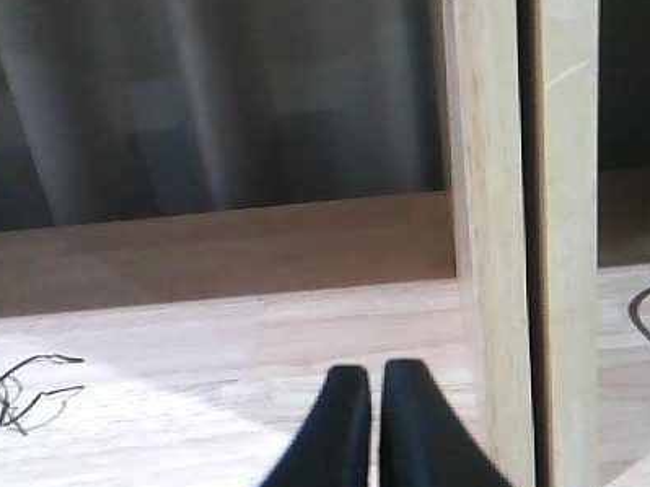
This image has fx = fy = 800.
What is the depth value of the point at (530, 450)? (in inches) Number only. 11.7
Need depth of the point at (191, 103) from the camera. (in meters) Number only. 0.642
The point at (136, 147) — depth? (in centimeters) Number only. 66.1
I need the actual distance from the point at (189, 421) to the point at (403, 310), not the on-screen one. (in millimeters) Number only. 128
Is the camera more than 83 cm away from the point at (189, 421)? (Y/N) N
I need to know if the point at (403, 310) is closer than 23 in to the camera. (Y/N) Y
